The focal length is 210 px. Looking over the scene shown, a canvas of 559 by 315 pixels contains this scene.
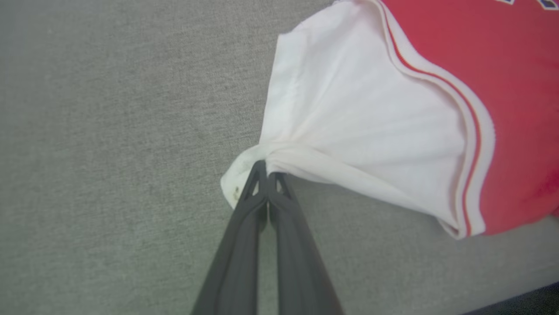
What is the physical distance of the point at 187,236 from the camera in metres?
0.12

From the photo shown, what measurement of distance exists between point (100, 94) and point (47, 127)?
4.4 cm

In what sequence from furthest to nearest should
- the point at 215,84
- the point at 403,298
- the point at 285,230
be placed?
1. the point at 215,84
2. the point at 403,298
3. the point at 285,230

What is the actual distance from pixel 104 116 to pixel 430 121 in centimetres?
20.4

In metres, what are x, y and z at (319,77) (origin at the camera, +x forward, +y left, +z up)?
(0.130, -0.025, 0.045)

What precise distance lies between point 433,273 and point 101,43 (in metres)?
0.27

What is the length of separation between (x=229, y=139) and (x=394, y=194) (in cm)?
9.7

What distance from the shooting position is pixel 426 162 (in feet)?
0.38

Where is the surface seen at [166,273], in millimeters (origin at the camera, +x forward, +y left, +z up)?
(113, 60, -66)

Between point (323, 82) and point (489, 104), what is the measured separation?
9.9cm

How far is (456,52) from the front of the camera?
131 millimetres

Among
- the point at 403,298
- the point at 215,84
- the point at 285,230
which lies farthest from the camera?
the point at 215,84

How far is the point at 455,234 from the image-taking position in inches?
4.28

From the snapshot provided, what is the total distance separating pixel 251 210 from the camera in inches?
2.84

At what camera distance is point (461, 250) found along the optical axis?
0.352 ft

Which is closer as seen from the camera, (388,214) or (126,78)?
(388,214)

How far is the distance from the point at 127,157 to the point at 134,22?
112 millimetres

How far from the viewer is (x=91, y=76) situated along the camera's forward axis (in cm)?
14.8

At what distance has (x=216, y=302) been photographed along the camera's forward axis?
0.163 ft

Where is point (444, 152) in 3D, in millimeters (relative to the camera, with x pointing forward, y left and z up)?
(116, -93, -1)

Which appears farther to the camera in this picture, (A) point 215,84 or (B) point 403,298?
(A) point 215,84

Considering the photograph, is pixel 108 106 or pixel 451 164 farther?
pixel 108 106

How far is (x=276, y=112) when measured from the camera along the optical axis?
0.416ft
